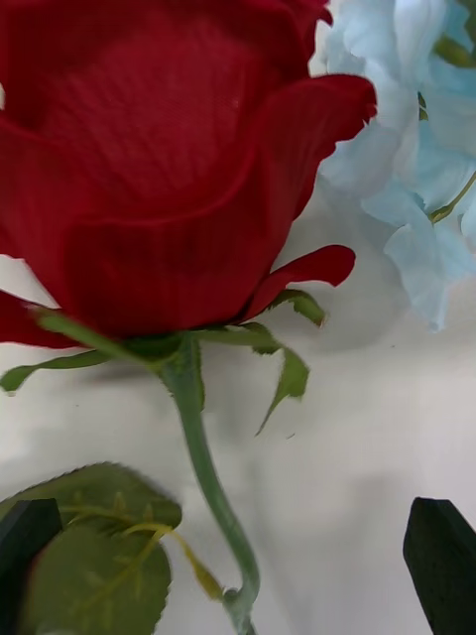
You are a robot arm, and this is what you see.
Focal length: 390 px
Q1. What's the distance to point <200, 426> from the camera position?
A. 3.4 cm
B. 12.8 cm
C. 24.8 cm
D. 6.6 cm
A1. B

Q2. Pick the nearer of point <434, 279> and point <190, 47>.
A. point <190, 47>
B. point <434, 279>
A2. A

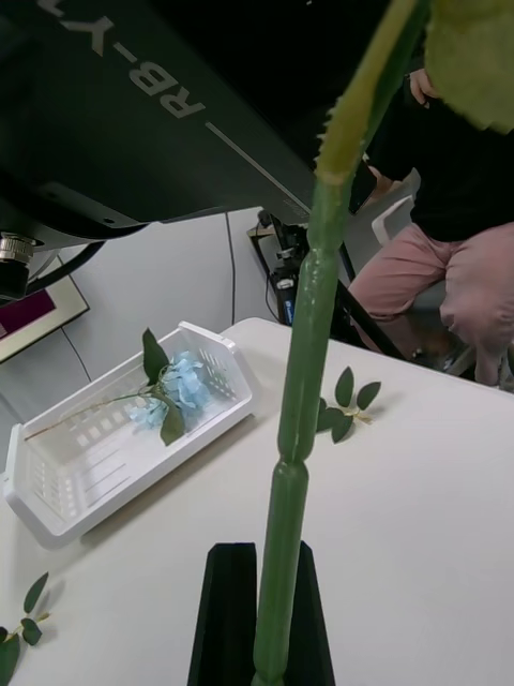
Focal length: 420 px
Q3. What's the distance to point <60, 515> from the camera position?
A. 28.5 cm
B. 61.0 cm
C. 130.7 cm
A3. B

Q4. Pick the nearer of point <460, 531> and point <103, 162>.
A. point <460, 531>
B. point <103, 162>
A4. B

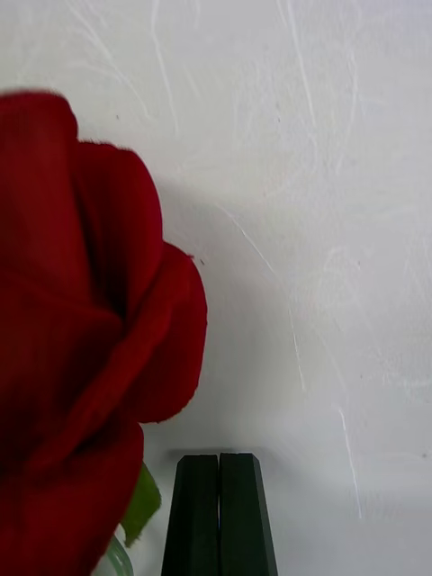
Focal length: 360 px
Q5. What's the distance to point <301, 5> from the camera position?
A. 8.0 cm
B. 28.7 cm
C. 54.5 cm
D. 15.1 cm
A5. A

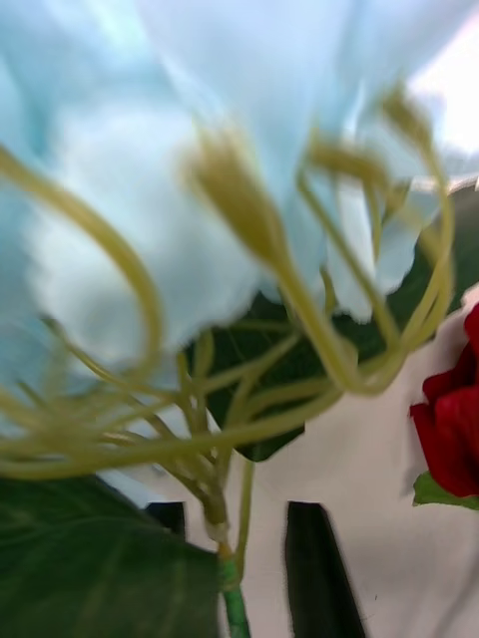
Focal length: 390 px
Q6. What's the distance to point <461, 421> from the camera position?
A. 11.1 cm
B. 2.5 cm
C. 5.3 cm
D. 1.2 cm
A6. A

